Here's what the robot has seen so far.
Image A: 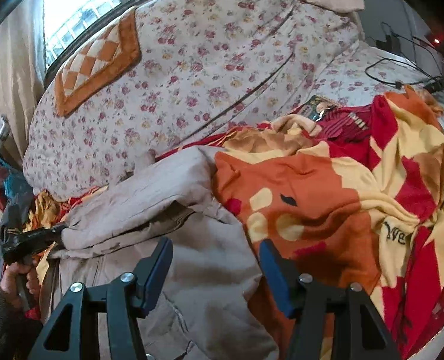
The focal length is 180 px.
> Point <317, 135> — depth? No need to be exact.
~28 centimeters.
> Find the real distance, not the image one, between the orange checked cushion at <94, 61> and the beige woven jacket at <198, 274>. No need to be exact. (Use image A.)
~67 centimeters.
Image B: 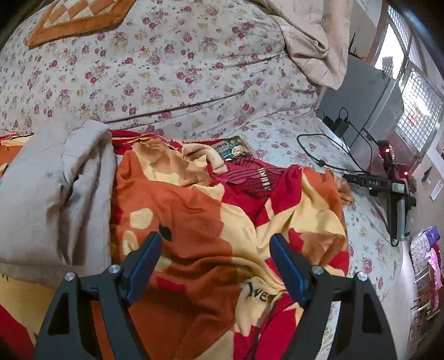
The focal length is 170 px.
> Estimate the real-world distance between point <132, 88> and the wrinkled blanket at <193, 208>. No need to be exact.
~34 centimeters.
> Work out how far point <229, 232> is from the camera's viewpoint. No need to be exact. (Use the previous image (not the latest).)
~18 centimeters.
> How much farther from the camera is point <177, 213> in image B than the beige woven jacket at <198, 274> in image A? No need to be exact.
7 centimeters.
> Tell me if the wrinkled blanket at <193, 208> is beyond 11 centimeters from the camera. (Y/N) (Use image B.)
Y.
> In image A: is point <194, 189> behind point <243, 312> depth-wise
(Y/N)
Y.
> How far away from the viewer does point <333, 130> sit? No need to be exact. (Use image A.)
~27 centimeters.
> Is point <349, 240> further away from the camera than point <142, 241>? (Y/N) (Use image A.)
N.
